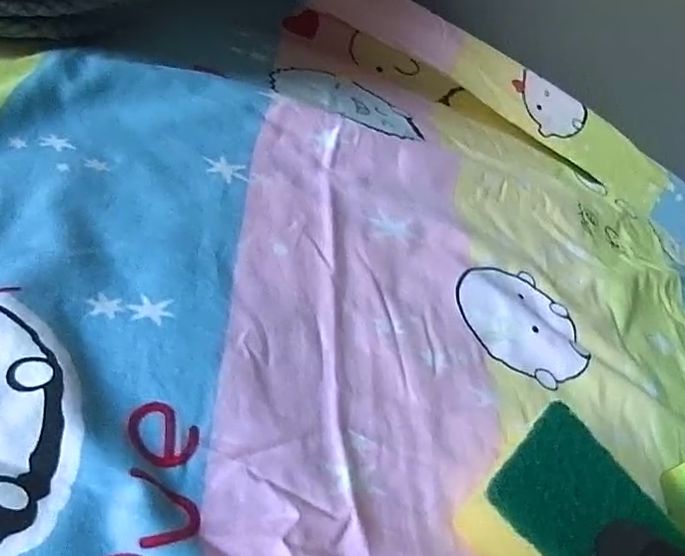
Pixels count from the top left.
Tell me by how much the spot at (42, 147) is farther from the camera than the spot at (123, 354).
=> 49mm.
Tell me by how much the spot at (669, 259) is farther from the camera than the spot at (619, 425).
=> 204mm.
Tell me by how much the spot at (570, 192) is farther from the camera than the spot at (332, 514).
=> 263mm.
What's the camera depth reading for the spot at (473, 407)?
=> 245mm.
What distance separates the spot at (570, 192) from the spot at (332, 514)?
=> 347mm.
